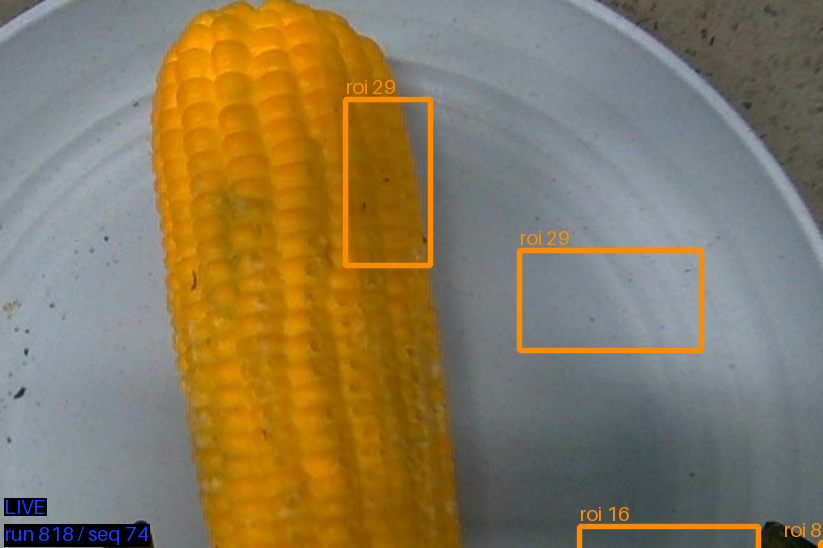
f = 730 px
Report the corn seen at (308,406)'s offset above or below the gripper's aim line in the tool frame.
Up by 0.2 inches
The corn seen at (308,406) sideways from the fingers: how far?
Left by 0.8 inches
